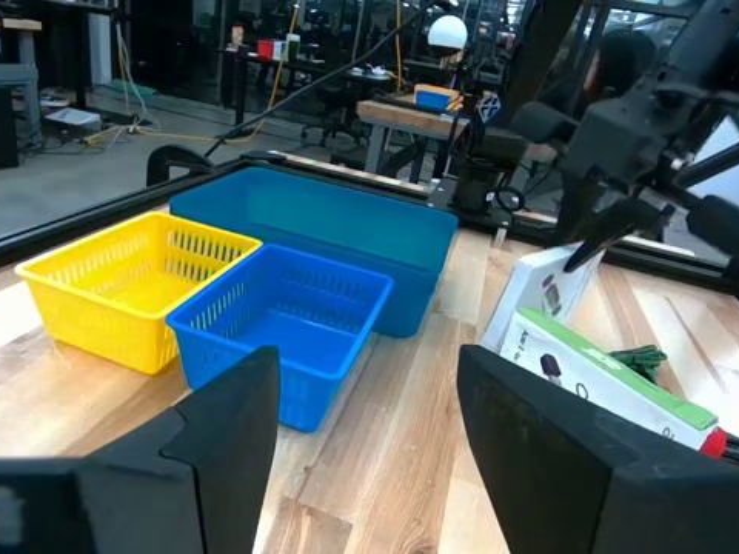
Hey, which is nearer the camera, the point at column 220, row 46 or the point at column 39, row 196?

point at column 39, row 196

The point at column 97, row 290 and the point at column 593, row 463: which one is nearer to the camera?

point at column 593, row 463

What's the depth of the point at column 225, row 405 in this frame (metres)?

0.07

